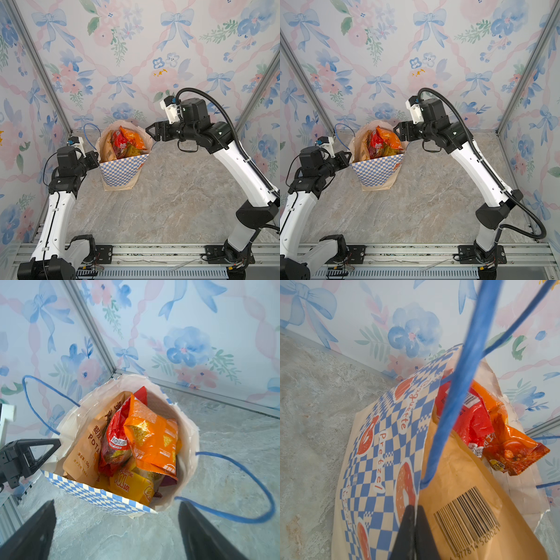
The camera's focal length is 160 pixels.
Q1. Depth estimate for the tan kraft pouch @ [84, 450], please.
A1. Approximately 305 mm

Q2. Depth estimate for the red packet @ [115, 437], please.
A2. Approximately 327 mm

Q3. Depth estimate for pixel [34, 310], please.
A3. Approximately 479 mm

